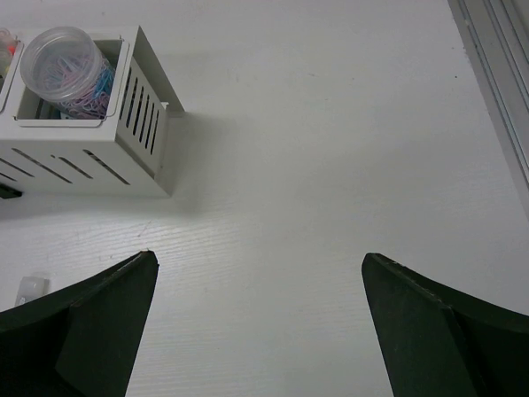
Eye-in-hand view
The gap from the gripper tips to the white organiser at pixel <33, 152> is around 23.7 cm.
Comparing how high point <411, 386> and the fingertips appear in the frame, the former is lower.
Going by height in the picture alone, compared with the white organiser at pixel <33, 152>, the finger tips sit lower.
